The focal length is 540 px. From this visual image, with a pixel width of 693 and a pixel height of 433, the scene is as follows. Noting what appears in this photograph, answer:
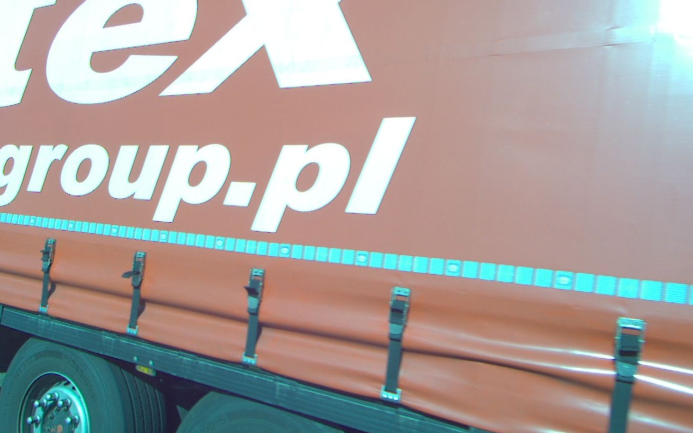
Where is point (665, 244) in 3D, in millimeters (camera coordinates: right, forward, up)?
(1059, 1932, -102)

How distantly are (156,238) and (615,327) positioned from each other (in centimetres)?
180

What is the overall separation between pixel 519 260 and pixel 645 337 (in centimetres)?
62

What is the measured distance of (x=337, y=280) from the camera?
2.39m

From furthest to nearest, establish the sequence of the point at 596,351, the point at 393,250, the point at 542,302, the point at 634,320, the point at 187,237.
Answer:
the point at 393,250, the point at 187,237, the point at 542,302, the point at 634,320, the point at 596,351

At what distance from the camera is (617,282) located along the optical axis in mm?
1864

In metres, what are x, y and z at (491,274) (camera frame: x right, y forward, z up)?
(0.56, 2.18, -0.23)

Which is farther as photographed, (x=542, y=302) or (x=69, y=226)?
(x=69, y=226)

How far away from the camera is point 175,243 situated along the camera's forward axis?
2.26 meters

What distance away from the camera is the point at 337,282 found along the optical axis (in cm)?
240

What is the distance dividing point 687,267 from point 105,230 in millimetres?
2332

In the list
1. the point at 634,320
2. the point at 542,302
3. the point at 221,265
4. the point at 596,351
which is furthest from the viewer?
the point at 221,265

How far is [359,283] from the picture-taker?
7.58ft

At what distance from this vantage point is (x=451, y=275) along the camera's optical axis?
73.0 inches

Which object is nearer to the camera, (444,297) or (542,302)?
(542,302)

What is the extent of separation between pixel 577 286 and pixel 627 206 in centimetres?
46

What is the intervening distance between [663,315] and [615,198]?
430 mm

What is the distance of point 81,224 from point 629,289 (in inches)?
92.5

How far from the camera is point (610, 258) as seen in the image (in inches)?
76.6

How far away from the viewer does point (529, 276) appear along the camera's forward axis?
1.85m

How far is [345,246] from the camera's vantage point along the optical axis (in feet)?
8.05

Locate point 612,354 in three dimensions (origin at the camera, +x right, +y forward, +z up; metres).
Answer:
(0.74, 1.56, -0.37)

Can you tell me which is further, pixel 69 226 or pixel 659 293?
pixel 69 226
